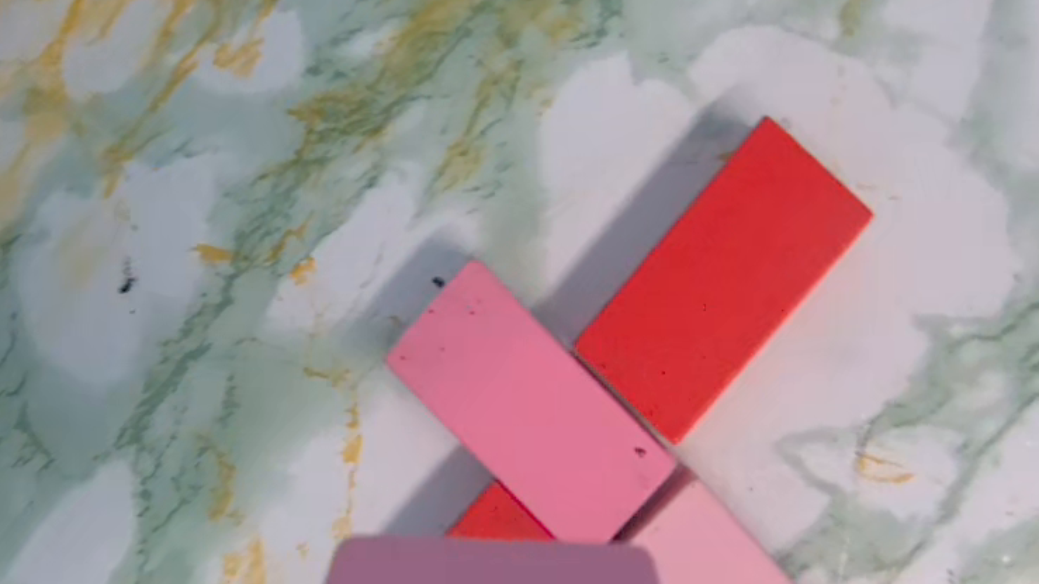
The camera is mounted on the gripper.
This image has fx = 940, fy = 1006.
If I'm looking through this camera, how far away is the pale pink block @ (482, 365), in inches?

About 8.0in

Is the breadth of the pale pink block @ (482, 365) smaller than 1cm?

No

